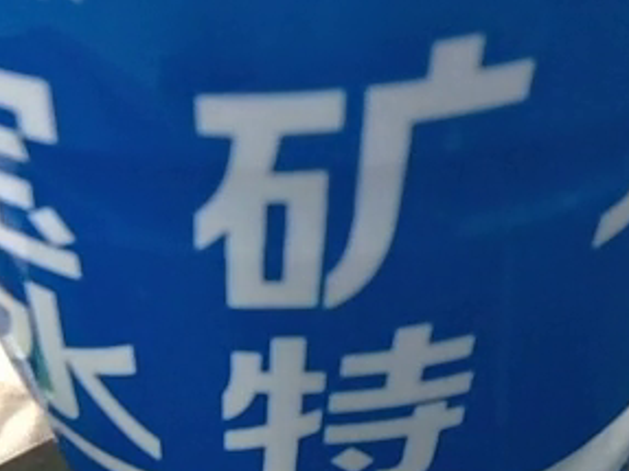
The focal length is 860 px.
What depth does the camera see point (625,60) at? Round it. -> 0.05 m
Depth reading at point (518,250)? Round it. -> 0.05 m
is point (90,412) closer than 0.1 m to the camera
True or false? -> True
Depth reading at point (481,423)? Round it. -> 0.06 m
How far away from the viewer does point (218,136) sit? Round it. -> 0.05 m
